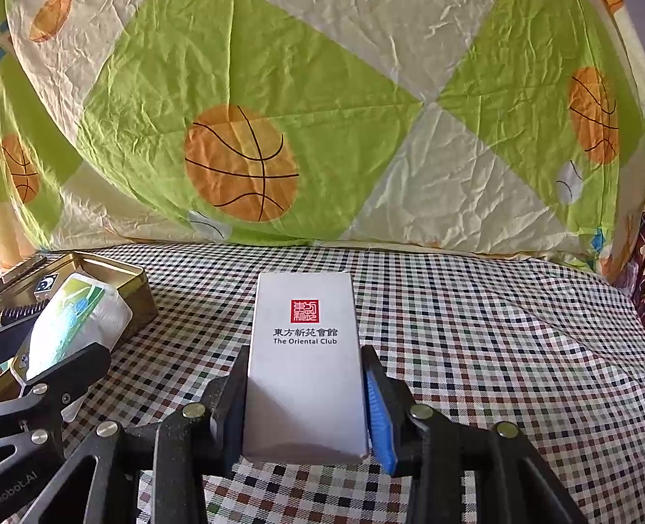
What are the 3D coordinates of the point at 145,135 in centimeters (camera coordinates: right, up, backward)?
(-24.8, 18.4, -34.2)

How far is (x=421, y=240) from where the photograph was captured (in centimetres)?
39.8

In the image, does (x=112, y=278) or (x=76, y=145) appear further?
(x=76, y=145)

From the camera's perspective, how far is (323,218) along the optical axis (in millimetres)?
387

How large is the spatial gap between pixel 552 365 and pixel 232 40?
1.640 feet

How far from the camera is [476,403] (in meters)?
0.181

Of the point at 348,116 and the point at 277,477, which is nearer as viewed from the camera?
the point at 277,477

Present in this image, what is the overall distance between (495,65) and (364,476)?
456 mm

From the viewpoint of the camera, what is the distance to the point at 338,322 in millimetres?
112

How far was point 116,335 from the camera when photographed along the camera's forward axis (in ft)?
0.417

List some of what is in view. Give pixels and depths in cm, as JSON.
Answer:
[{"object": "basketball-print sheet", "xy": [301, 112], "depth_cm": 32.9}, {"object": "checked cloth", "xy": [495, 355], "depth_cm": 22.6}, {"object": "tin", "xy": [141, 282], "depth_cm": 25.2}]

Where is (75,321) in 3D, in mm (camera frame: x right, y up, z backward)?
(-123, -29, -110)

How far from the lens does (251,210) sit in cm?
38.7

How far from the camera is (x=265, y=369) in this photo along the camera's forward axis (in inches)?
3.83

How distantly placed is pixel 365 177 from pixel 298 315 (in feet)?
0.932

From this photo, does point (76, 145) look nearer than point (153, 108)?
No

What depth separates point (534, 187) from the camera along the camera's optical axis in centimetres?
33.9

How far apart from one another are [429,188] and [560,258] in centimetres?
26.2
